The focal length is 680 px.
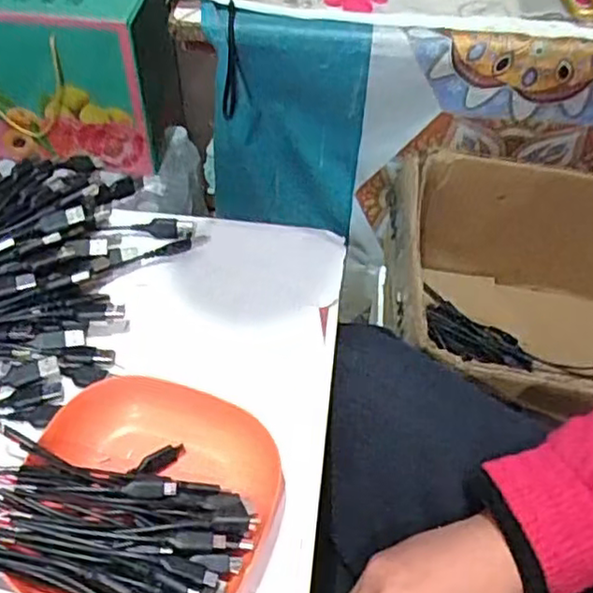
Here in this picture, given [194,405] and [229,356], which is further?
[229,356]

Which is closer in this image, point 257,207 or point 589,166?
point 589,166

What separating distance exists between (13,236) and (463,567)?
363 mm

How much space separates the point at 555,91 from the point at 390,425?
423mm

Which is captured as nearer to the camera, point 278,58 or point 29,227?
point 29,227

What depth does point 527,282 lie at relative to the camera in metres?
0.871

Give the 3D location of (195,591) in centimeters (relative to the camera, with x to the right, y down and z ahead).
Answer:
(-5.0, 14.4, 32.8)

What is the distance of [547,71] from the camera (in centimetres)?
67.9

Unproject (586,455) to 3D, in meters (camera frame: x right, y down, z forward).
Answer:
(0.164, 0.090, 0.397)

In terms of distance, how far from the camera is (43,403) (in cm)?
42.2

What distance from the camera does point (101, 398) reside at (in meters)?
0.405

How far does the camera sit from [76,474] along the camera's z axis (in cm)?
37.3

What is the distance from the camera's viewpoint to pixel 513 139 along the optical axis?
0.740 meters

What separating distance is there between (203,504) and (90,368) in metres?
0.125

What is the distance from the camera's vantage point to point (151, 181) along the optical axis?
96.1cm

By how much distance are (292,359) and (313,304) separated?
0.049 m

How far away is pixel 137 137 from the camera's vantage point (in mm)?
933

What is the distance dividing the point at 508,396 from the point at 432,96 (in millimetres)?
314

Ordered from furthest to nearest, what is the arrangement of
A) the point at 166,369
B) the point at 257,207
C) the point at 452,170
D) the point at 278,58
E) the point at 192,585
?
the point at 257,207 > the point at 452,170 > the point at 278,58 > the point at 166,369 > the point at 192,585

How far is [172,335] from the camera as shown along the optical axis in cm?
45.9

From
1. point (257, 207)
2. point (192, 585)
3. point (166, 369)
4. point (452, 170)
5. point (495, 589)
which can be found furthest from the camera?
point (257, 207)

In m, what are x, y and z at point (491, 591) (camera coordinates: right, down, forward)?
(0.105, 0.160, 0.373)

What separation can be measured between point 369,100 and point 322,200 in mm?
169
